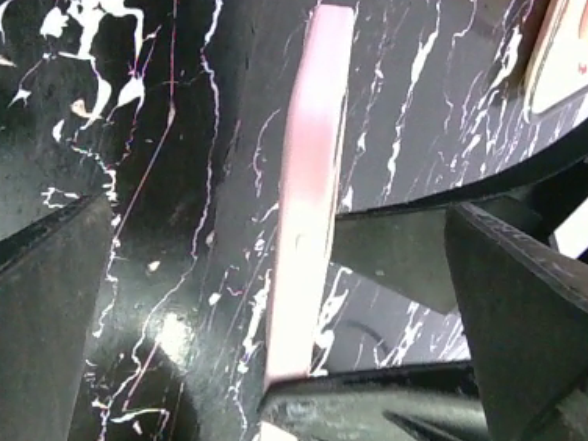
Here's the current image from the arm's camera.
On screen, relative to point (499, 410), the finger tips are higher.
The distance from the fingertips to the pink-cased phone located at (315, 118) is 3 cm.
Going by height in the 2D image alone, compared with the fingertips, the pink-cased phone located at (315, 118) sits higher.
